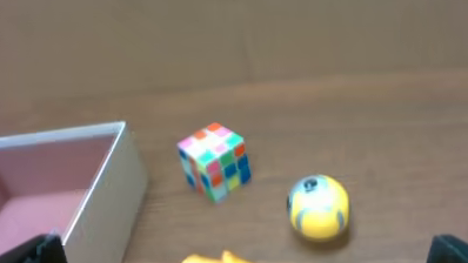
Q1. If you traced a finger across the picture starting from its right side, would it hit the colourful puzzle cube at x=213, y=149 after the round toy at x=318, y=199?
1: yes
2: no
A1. 1: yes

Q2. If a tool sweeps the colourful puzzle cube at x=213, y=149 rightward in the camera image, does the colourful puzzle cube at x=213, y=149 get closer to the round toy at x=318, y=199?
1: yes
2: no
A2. 1: yes

